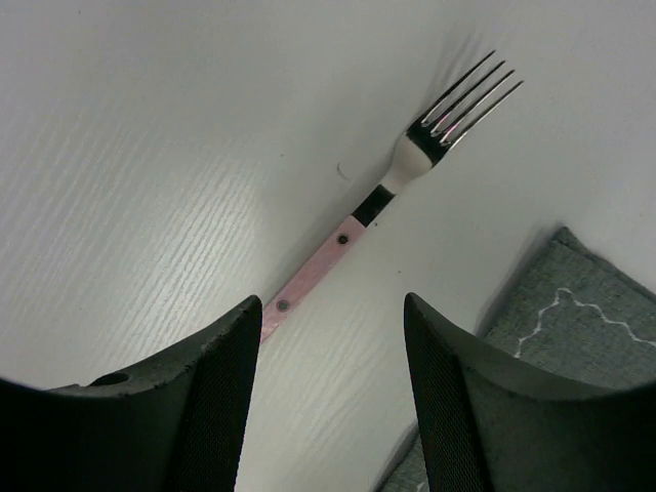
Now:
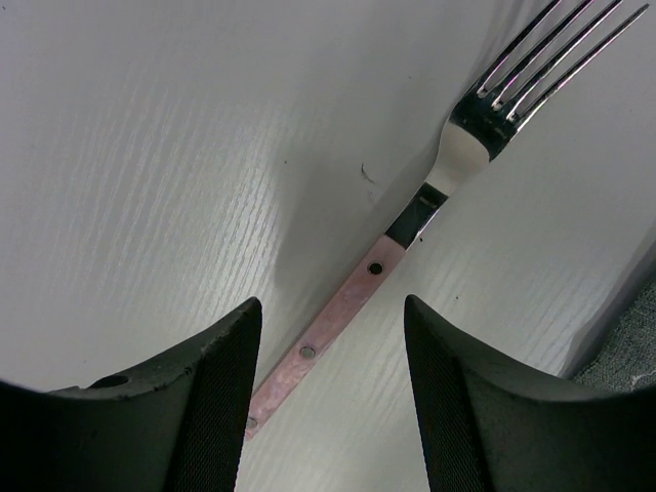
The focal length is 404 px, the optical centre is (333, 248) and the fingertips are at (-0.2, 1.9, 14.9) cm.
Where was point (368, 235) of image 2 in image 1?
[338, 215]
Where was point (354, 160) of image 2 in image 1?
[332, 160]
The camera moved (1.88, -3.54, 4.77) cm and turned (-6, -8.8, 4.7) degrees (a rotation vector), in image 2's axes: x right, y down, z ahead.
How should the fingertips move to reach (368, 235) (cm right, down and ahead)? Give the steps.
In image 1: (338, 215)
Lens distortion: small
With the camera's turn undone = (338, 215) rotated by (6, 8.8, -4.7) degrees = (397, 168)
Shift in y = 168 - 235 = -67 px
Pixels from centre = 168 - 248 = -80 px
Depth = (focal length · move down - pixels from centre · move ahead) / shift = (404 · (-3.54) - (-80) · 4.77) / (-67) = (-1430.16 - (-381.6)) / (-67) = -1048.56 / (-67) = 15.7 cm
Right of the camera = (x - centre x) · depth / focal length = (368 - 333) · 15.7 / 404 = 1.4 cm
Down from the camera = (y - centre y) · depth / focal length = (235 - 248) · 15.7 / 404 = -0.5 cm
From the fingertips = (right, down, depth) - fingertips = (1.4, -0.5, 15.7) - (-0.2, 1.9, 14.9) = (1.6, -2.4, 0.8) cm
Would closing now pinch that exact spot? no
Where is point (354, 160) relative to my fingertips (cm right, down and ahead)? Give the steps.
In image 1: (332, 160)
Lens distortion: small
With the camera's turn undone = (332, 160) rotated by (6, 8.8, -4.7) degrees = (386, 111)
Shift in y = 111 - 160 = -49 px
Pixels from centre = 111 - 248 = -137 px
Depth = (focal length · move down - pixels from centre · move ahead) / shift = (404 · (-3.54) - (-137) · 4.77) / (-49) = (-1430.16 - (-653.49)) / (-49) = -776.67 / (-49) = 15.9 cm
Right of the camera = (x - centre x) · depth / focal length = (354 - 333) · 15.9 / 404 = 0.8 cm
Down from the camera = (y - centre y) · depth / focal length = (160 - 248) · 15.9 / 404 = -3.5 cm
From the fingertips = (right, down, depth) - fingertips = (0.8, -3.5, 15.9) - (-0.2, 1.9, 14.9) = (1.0, -5.4, 1.0) cm
Would closing now pinch that exact spot? no
